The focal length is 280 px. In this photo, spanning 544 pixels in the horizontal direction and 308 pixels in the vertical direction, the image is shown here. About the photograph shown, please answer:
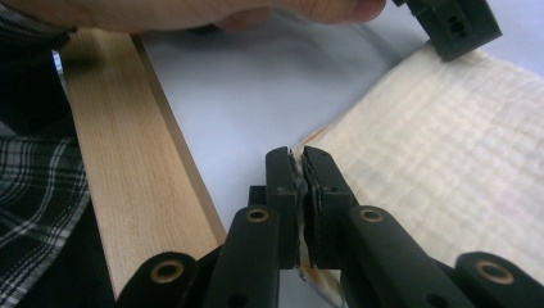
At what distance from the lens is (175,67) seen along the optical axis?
0.496ft

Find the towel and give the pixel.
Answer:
(449,159)

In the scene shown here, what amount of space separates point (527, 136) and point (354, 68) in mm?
86

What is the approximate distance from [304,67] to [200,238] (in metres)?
0.10

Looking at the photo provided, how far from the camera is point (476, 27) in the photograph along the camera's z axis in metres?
0.12

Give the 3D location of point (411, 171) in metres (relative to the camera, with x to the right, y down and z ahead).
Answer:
(0.049, 0.006, 0.097)

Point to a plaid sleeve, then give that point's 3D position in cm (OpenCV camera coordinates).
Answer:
[32, 193], at (-16.8, 2.8, 19.4)

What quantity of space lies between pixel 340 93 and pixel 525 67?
105mm

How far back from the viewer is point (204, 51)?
15.7 centimetres

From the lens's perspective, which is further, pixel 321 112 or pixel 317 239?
pixel 321 112

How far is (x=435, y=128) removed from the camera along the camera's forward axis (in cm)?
11.1

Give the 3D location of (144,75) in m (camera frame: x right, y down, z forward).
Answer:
(-0.069, -0.043, 0.151)

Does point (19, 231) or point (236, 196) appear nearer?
point (236, 196)

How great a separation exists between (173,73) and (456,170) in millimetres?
137

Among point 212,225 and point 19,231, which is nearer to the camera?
point 212,225

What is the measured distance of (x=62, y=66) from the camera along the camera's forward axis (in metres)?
0.16

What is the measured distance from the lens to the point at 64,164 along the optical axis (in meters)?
0.20

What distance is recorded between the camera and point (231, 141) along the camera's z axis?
13.1 cm

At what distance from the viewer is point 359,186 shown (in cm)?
9.5
